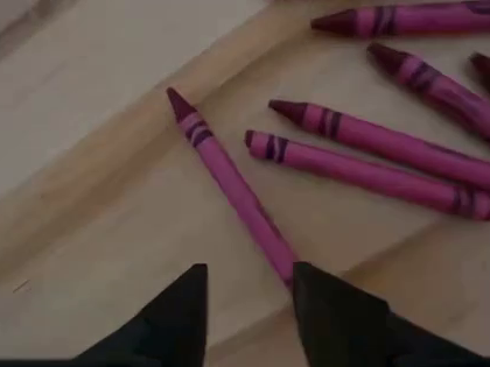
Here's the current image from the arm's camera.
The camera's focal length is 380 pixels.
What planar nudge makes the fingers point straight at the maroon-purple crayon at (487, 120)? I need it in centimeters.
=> Right by 7.2cm, up by 4.3cm.
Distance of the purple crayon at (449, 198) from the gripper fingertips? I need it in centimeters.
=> Approx. 6.7cm.
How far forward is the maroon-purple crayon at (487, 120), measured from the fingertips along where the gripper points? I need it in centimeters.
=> Approx. 2.2cm.
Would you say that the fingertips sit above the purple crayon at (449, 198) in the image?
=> No.
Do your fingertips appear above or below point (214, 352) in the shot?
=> Above.
